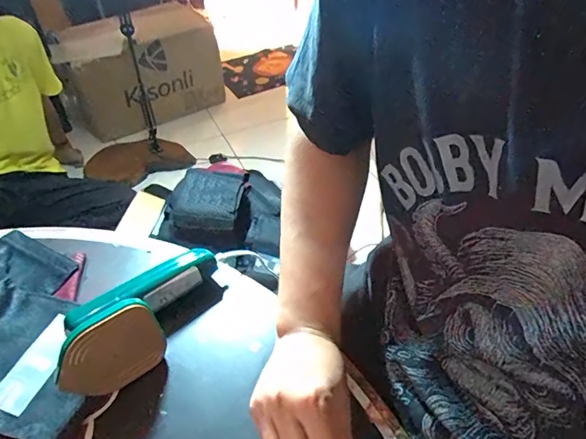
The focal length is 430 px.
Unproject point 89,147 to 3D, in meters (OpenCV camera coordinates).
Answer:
(-0.786, -0.278, 1.680)

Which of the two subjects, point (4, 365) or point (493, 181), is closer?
point (493, 181)

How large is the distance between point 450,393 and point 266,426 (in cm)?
15.3

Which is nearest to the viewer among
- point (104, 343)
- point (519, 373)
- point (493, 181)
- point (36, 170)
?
point (493, 181)

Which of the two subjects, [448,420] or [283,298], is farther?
[283,298]

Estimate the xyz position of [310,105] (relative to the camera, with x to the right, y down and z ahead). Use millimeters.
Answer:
(15, -99, 379)

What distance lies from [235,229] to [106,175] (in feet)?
2.422

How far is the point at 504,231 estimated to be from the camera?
26.3 centimetres

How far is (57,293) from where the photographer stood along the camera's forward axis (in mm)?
503

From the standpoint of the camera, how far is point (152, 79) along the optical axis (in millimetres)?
1592

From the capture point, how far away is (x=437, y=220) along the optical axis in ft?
1.044

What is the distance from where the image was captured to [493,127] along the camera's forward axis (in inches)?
9.18

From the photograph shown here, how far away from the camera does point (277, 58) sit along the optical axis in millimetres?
2104

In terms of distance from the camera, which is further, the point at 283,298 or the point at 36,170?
the point at 36,170

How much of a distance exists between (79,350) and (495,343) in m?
0.340

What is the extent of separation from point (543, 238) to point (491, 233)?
3.5cm

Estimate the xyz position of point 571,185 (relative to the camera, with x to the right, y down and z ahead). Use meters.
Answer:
(0.133, -0.016, 0.207)

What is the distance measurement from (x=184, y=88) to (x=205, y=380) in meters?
1.499

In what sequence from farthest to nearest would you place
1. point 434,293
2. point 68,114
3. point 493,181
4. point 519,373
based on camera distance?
point 68,114, point 434,293, point 519,373, point 493,181

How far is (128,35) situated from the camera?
4.585 ft

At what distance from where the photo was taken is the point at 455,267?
0.330 m

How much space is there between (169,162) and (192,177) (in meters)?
0.606

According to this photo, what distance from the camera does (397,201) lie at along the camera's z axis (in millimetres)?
350
